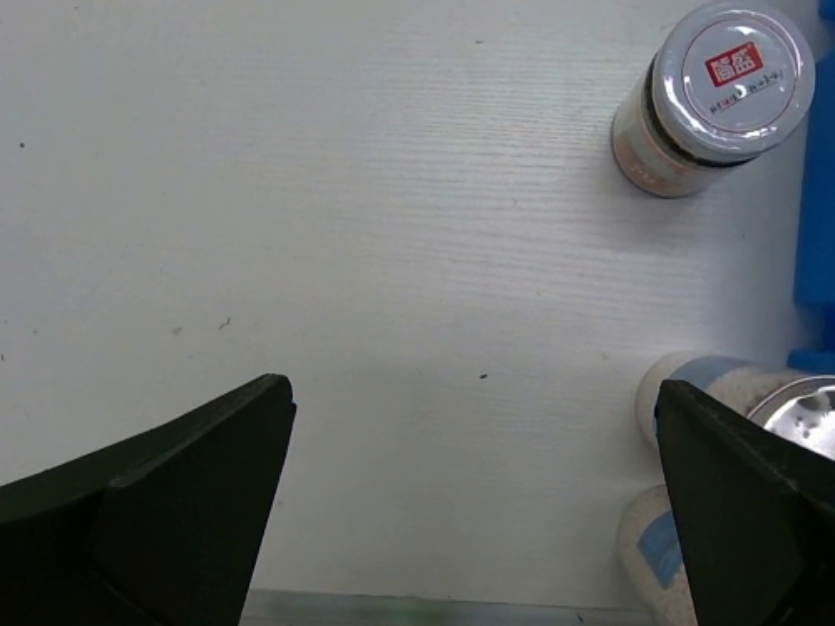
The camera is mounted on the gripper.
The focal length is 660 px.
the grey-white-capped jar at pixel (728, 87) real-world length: 10.0 centimetres
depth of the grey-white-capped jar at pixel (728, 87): 25.1 centimetres
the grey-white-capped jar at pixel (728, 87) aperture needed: 5.6 centimetres
